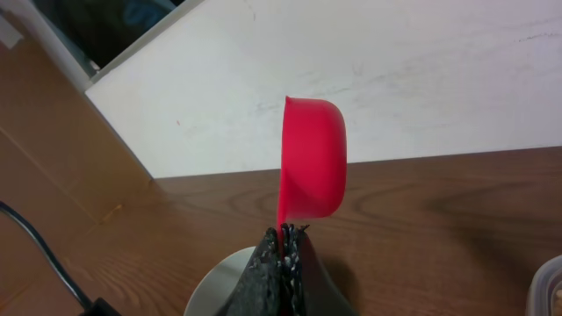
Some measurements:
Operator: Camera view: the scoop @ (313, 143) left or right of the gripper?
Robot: right
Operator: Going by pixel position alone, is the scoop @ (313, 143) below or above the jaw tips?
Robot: above
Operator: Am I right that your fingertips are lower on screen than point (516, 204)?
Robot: yes
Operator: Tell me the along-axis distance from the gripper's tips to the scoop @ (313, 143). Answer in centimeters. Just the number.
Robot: 1.9
